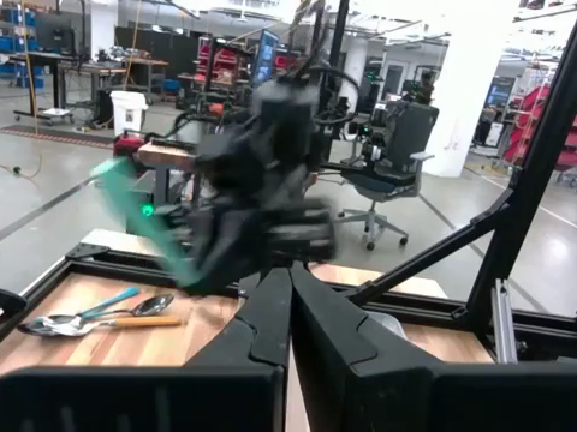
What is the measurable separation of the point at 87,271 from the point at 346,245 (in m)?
2.660

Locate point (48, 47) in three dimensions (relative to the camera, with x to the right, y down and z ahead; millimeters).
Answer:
(-3060, -2160, 4697)

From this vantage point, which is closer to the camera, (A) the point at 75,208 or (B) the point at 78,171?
(A) the point at 75,208

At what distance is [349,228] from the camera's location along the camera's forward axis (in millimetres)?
3580

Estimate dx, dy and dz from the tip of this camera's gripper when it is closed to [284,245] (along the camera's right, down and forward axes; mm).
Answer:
(-5, 5, 221)

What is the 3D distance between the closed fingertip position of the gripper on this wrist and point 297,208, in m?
0.222

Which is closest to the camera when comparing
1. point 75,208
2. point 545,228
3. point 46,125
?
point 75,208

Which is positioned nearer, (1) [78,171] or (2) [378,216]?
(2) [378,216]

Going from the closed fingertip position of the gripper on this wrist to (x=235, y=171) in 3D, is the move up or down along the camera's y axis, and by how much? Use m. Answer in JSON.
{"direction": "up", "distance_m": 0.058}

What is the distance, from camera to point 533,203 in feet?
2.116

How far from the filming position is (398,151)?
3157 mm

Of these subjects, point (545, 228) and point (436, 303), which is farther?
point (545, 228)

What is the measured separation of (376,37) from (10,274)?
15.387 ft

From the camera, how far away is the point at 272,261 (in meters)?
0.339

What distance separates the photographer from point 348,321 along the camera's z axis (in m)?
0.073

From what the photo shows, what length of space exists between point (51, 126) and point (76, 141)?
570 mm

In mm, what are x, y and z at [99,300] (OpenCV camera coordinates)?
(-313, 140, 616)

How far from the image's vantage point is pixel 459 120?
5151 mm

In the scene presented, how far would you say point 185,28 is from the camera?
490.1cm

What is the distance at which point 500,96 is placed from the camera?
572.4 cm

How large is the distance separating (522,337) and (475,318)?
9.5 centimetres

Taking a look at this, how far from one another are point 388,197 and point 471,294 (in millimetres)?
2503

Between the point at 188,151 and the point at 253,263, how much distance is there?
1.542 metres

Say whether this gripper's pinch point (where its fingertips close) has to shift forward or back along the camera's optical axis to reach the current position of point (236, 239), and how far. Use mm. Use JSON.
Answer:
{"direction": "forward", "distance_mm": 209}

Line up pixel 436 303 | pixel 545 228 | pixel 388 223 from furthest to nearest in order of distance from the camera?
pixel 545 228, pixel 388 223, pixel 436 303

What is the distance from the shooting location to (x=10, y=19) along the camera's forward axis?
462.0 cm

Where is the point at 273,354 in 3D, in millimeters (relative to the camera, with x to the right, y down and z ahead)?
(-2, 22, 60)
